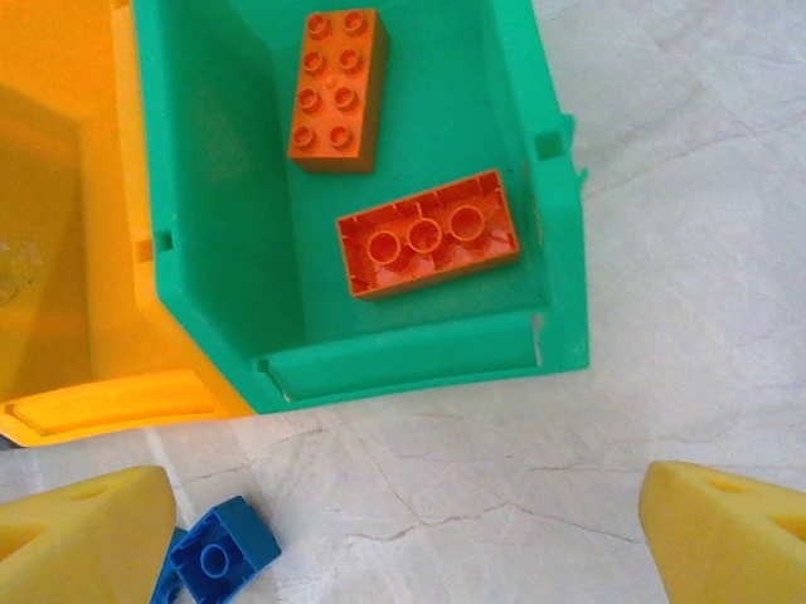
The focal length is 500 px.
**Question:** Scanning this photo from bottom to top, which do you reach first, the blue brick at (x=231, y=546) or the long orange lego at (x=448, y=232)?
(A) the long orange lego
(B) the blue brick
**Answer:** (B) the blue brick

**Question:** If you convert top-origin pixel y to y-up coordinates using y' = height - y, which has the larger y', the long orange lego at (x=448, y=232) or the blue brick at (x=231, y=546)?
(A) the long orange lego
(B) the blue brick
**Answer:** (A) the long orange lego

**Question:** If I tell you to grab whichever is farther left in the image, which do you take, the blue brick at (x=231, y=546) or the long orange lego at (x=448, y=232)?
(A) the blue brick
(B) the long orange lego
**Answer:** (A) the blue brick

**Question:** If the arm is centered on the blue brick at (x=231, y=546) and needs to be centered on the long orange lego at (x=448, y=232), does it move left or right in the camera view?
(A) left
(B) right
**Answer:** (B) right

